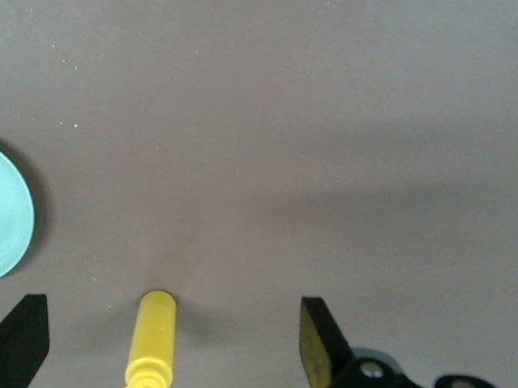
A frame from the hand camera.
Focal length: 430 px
Q1. Fingertips: closer than 60 cm to the yellow squeeze bottle at <149, 371>?
A1. Yes.

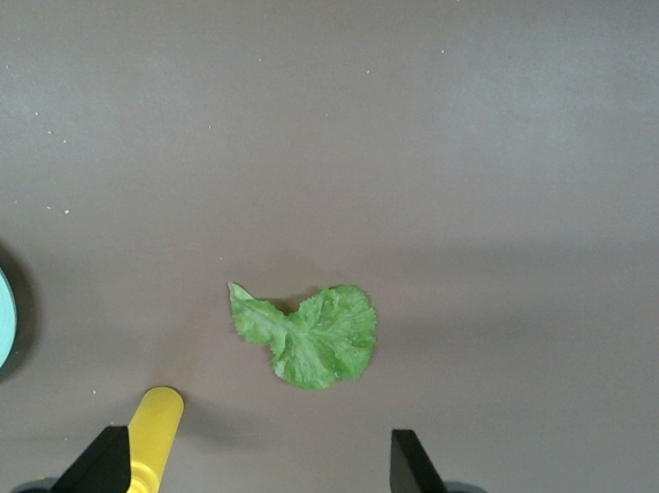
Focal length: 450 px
Q2. Fingertips: closer than 40 cm to the yellow squeeze bottle?
A2. Yes.

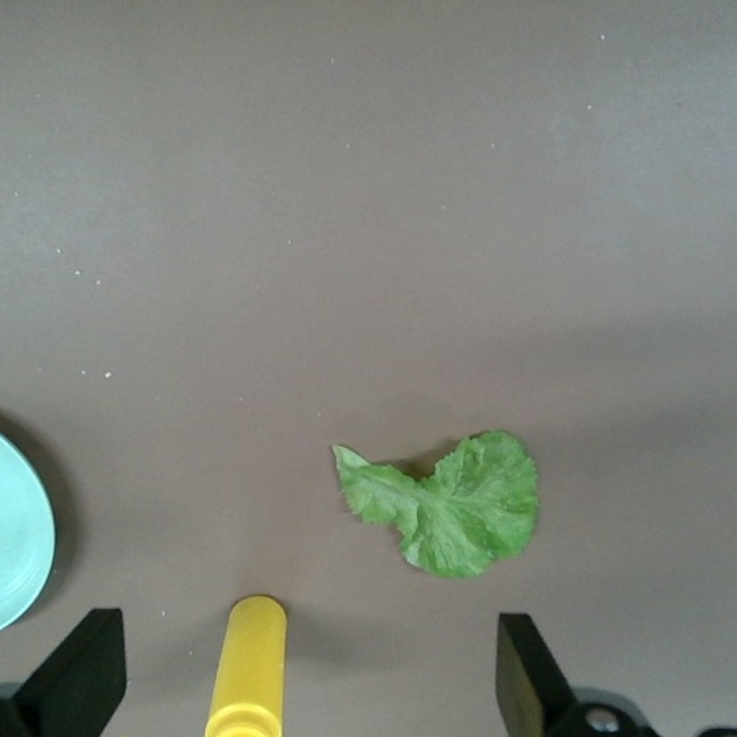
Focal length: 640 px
Q3. Fingertips: closer than 50 cm to the yellow squeeze bottle at <243, 729>?
A3. Yes.

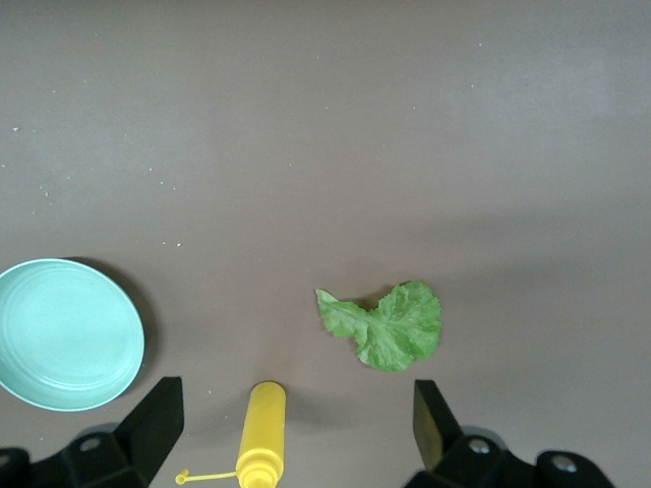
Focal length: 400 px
Q4. Fingertips: closer than 59 cm to the yellow squeeze bottle at <260, 460>?
A4. Yes.

